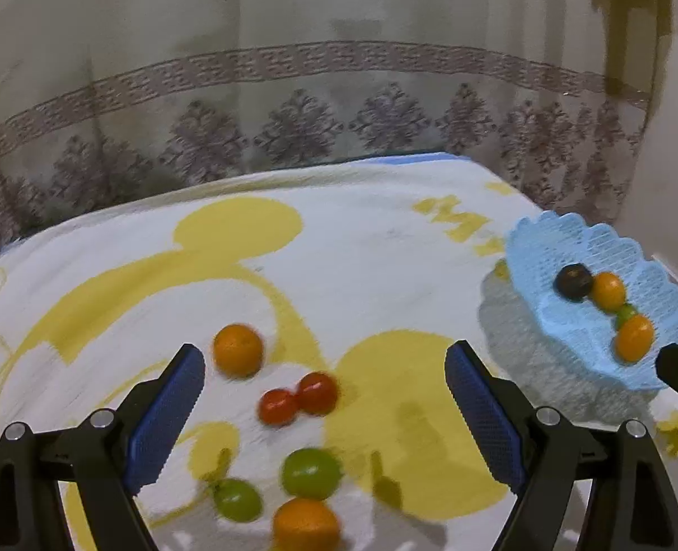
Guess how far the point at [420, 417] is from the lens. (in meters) 0.223 meters
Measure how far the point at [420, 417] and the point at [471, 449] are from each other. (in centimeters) 4.4 centimeters
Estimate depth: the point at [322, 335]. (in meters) 0.278 meters
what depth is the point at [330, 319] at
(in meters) 0.291 meters
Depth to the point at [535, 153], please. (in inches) 22.9 inches
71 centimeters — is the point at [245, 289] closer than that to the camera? yes
